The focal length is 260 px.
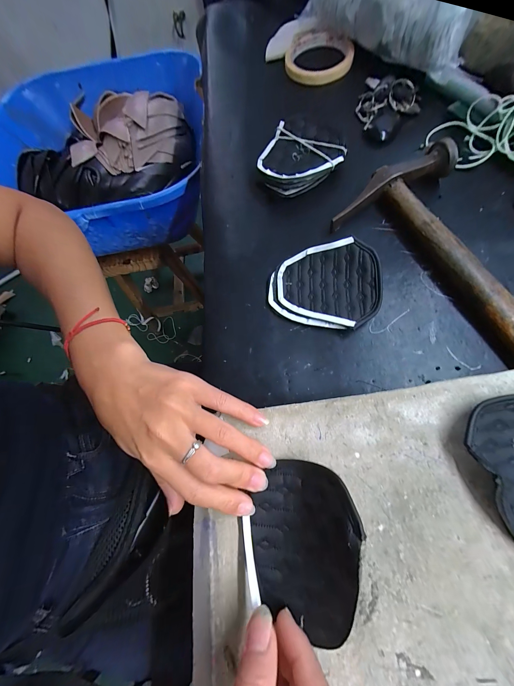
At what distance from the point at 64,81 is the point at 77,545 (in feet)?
3.716

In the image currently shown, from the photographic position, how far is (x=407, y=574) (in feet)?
0.552

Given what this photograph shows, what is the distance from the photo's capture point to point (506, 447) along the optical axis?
178mm

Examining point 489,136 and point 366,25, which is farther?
point 366,25

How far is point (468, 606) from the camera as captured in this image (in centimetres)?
16.0

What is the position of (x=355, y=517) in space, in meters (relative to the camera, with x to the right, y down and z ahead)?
(0.057, 0.101, 0.151)

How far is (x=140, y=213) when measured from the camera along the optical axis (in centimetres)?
45.7

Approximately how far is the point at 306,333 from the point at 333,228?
121 millimetres

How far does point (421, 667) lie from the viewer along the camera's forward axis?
155 millimetres

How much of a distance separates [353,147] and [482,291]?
0.698ft

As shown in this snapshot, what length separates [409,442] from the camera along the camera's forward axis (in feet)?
0.624

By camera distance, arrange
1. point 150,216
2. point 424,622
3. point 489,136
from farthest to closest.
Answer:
point 150,216 > point 489,136 > point 424,622

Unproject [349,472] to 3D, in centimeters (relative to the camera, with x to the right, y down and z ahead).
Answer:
(6.8, 9.5, 19.0)

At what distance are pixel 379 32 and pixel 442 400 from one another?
42.5cm

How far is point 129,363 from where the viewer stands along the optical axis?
0.200 meters

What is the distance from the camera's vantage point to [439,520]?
175mm

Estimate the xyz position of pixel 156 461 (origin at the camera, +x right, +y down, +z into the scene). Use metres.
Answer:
(-0.067, 0.079, 0.174)

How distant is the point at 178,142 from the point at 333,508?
2.627 ft

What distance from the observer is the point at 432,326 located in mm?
240

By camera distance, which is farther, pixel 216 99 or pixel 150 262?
pixel 150 262

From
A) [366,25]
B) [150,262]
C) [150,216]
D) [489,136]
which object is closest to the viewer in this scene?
[489,136]

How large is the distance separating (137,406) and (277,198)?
270 mm
